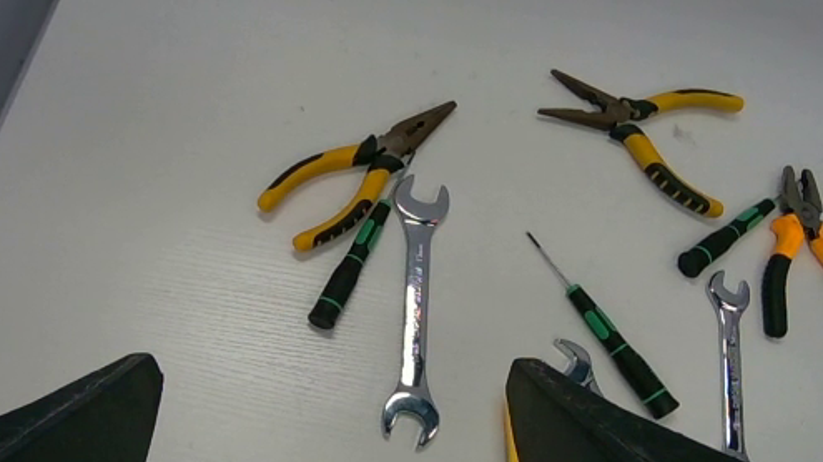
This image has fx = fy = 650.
To fix the centring error on the screwdriver at <639, 376>, should the camera be rotated left or right?
right
If the camera had to face away from the screwdriver at <639, 376>, which way would it rotate, left or right?
left
